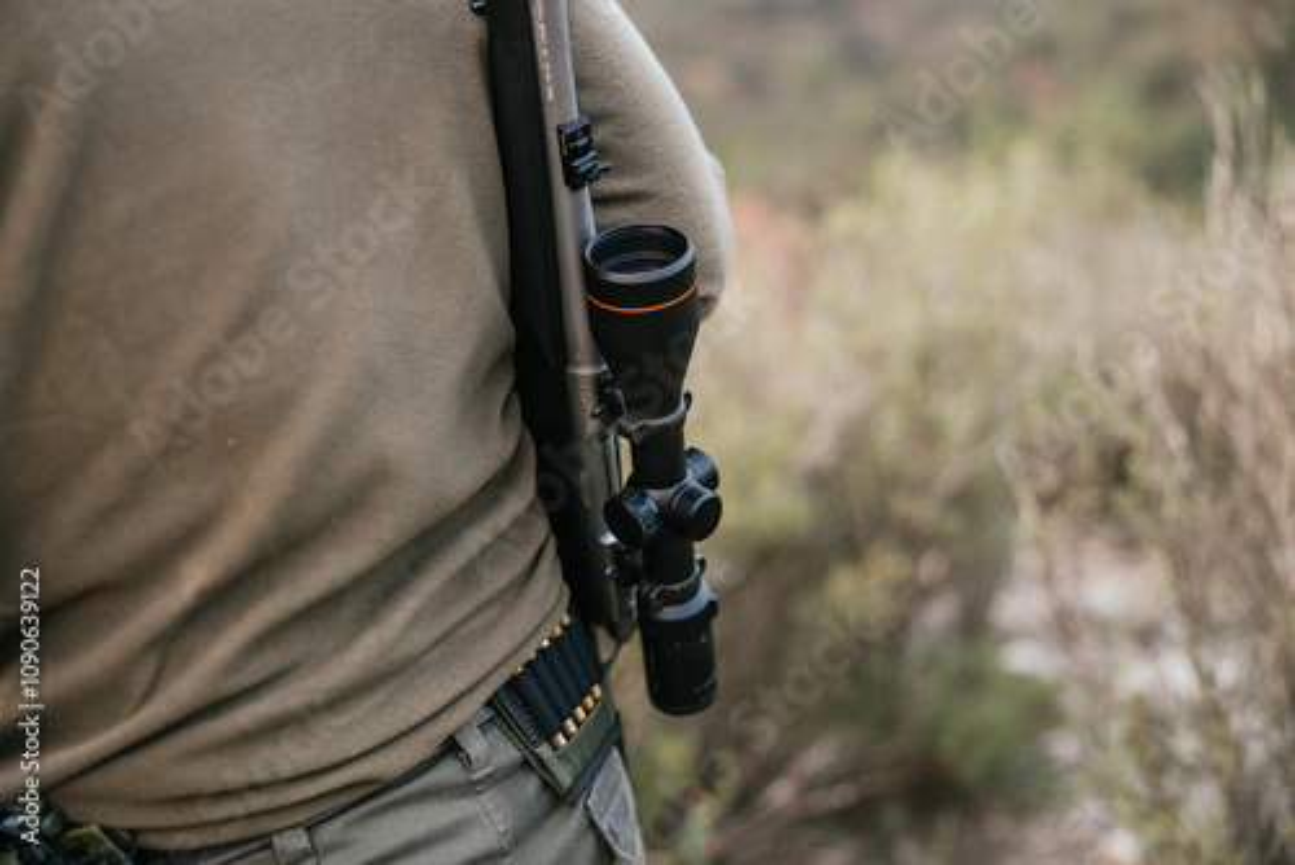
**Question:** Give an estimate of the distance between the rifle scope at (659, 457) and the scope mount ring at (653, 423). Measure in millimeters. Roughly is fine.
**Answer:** 24 mm.

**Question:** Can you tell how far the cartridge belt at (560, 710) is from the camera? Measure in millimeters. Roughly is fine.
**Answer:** 943 mm.

